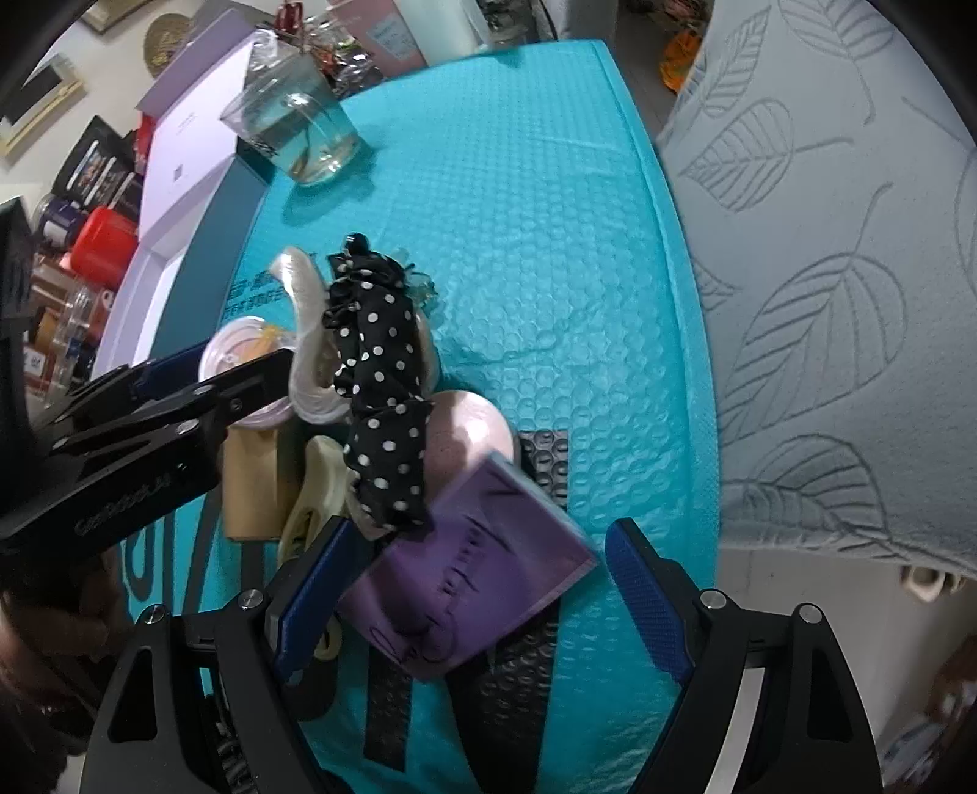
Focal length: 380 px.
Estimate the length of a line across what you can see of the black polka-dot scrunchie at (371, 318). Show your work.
True size ≈ 3.0 cm
Edges: (335, 388), (424, 374)
Size in pixels = √((424 − 335)² + (388 − 374)²) = 90 px
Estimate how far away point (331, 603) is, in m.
0.083
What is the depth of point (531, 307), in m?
0.163
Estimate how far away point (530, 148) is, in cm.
18.9
